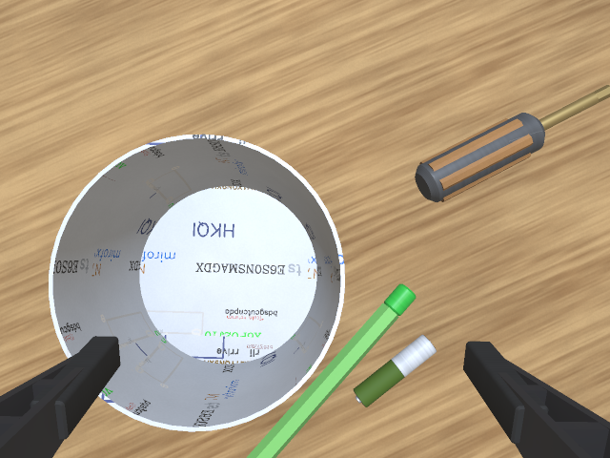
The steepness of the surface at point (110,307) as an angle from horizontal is 86 degrees.
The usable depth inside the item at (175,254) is 68 mm.
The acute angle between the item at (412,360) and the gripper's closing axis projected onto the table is 38 degrees.
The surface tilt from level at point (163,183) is 85 degrees.
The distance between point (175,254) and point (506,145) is 168 mm.
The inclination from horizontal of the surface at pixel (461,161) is 7 degrees.
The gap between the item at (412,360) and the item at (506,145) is 66 mm.
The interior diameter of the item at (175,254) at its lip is 97 mm.
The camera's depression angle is 86 degrees.
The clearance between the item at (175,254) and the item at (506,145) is 57 mm.
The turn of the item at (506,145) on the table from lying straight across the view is 27 degrees.
